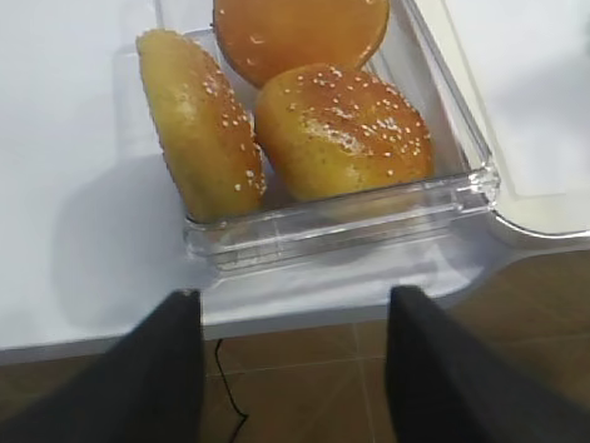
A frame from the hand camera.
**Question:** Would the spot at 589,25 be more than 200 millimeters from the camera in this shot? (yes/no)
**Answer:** yes

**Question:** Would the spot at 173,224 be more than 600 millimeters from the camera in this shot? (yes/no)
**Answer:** no

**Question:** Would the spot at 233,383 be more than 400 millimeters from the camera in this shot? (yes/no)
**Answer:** yes

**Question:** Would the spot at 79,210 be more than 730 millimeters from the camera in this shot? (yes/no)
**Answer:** no

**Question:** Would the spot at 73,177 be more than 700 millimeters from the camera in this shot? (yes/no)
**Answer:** no

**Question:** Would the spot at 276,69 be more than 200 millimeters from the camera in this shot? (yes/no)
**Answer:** yes

